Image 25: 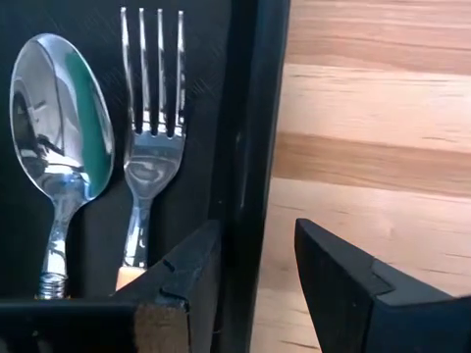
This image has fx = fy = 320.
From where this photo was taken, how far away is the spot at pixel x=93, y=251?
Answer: 13.0 centimeters
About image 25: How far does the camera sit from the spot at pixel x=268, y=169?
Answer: 10.7 centimeters
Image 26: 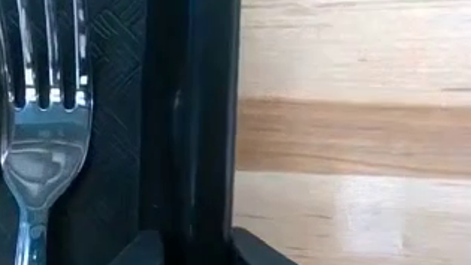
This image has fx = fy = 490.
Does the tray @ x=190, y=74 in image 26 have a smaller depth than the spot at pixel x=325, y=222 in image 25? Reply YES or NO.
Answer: YES
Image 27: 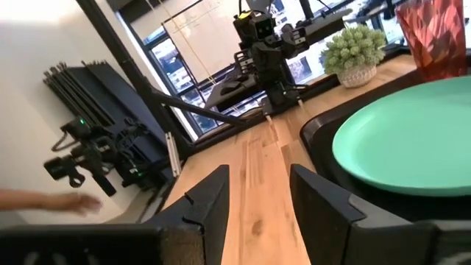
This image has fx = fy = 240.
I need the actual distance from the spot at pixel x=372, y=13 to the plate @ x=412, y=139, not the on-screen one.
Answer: 240.2 centimeters
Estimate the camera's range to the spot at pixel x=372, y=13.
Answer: 222.2 centimeters
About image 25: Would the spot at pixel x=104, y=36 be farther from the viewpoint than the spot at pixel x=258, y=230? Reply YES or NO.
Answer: YES
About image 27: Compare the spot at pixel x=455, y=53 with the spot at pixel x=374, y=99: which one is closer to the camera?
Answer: the spot at pixel x=455, y=53
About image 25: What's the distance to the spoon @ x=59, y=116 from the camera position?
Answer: 11.4 centimeters
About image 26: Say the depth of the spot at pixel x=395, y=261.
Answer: 12.0 centimeters
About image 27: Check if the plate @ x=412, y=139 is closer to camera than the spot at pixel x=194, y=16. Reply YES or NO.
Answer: YES
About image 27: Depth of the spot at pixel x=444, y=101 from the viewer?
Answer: 38.1 centimeters
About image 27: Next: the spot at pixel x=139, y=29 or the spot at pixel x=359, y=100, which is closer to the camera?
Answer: the spot at pixel x=359, y=100
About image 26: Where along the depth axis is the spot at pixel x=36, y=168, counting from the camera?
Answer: 10.9 centimeters
